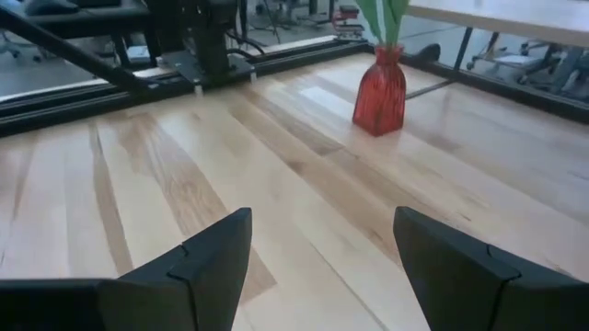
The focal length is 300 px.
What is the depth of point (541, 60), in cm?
274.9
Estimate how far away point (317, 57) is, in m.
0.649
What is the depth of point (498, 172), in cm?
33.4
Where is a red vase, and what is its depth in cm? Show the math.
Pixel: (379, 110)
Endpoints: (376, 135), (384, 47)
Span in the image = √((384 − 376)² + (135 − 47)²) = 88 px
Physical span ≈ 11.0 cm
Depth = focal length × physical span ÷ span in the image = 300 × 11.0 ÷ 88 = 37.5 cm
